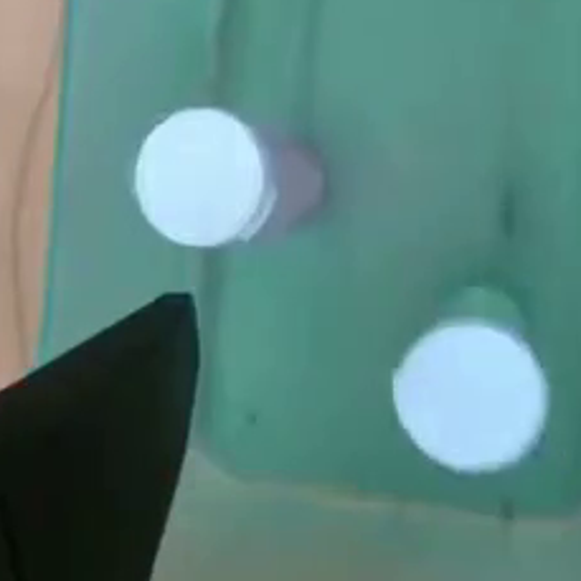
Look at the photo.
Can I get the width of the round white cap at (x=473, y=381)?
The real width of the round white cap at (x=473, y=381) is roughly 2.8 cm.
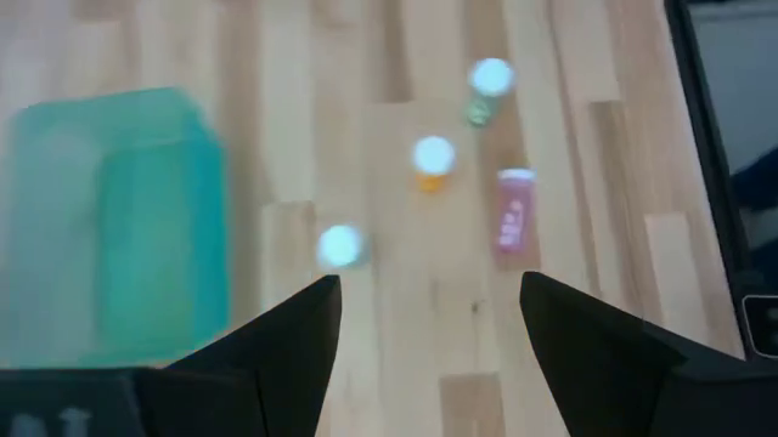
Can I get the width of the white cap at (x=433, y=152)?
The real width of the white cap at (x=433, y=152) is roughly 2.8 cm.
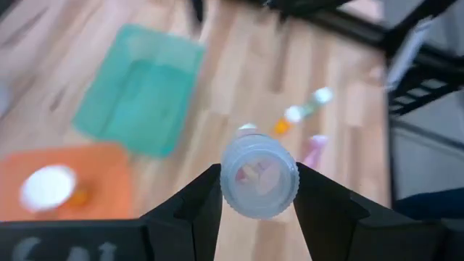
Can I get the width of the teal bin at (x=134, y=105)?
The real width of the teal bin at (x=134, y=105) is roughly 14.1 cm.
